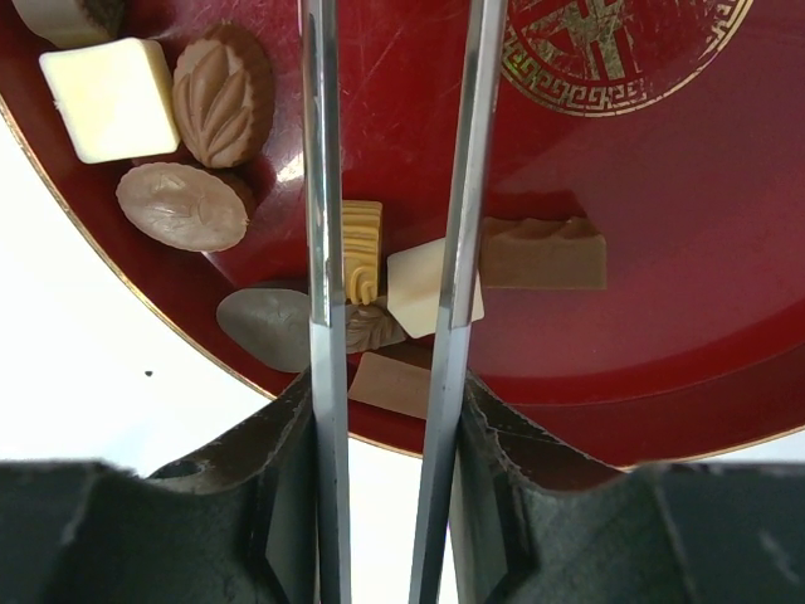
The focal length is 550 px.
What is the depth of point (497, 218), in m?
0.165
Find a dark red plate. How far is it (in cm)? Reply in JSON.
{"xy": [712, 122], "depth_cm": 14.9}
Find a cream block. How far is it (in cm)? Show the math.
Pixel: (108, 78)
Edges: (101, 45), (121, 158)
Apparent span = sqrt((121 - 101)^2 + (158 - 45)^2) = 115 px
Actual span: about 2.7 cm
Distance = focal length * actual span / apparent span = 550 * 2.7 / 115 = 12.9 cm
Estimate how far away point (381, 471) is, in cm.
23.1
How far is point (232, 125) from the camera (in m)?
0.138
